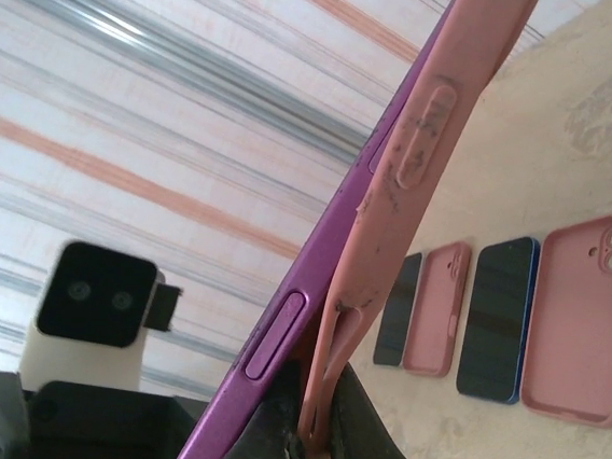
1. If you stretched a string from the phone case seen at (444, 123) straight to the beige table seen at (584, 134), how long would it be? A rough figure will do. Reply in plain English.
The straight-line distance between the phone case seen at (444, 123) and the beige table seen at (584, 134) is 402 mm.
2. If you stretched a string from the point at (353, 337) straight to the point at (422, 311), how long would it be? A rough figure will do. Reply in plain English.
The straight-line distance between the point at (353, 337) and the point at (422, 311) is 454 mm.
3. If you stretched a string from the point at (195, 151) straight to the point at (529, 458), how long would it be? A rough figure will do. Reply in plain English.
The straight-line distance between the point at (195, 151) and the point at (529, 458) is 700 mm.
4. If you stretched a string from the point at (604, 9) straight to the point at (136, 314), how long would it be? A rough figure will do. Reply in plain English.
The straight-line distance between the point at (604, 9) and the point at (136, 314) is 513 mm.
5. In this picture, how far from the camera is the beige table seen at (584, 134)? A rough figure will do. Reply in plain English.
The depth of the beige table seen at (584, 134) is 381 mm.
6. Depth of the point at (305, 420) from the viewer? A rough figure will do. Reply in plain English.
The camera is separated from the point at (305, 420) by 65 mm.
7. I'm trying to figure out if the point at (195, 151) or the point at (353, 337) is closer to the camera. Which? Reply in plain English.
Comparing how far the point at (195, 151) and the point at (353, 337) are from the camera, the nearer is the point at (353, 337).
